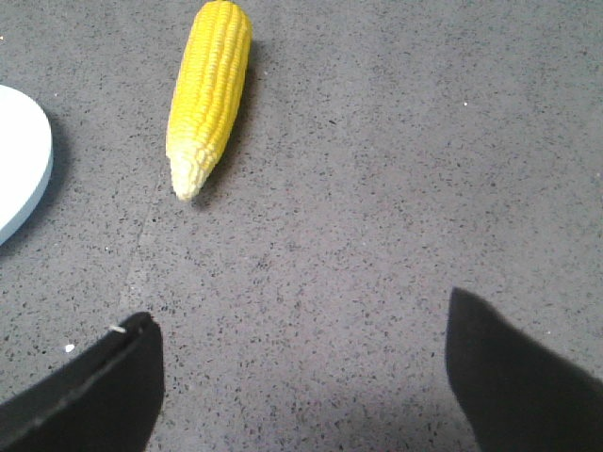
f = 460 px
How far ahead of your fingertips is the corn, counting only the way the gripper faces (inches)?
9.5in.
Is the corn found on the right side of the jaws from the camera's view? Return a boolean.
False
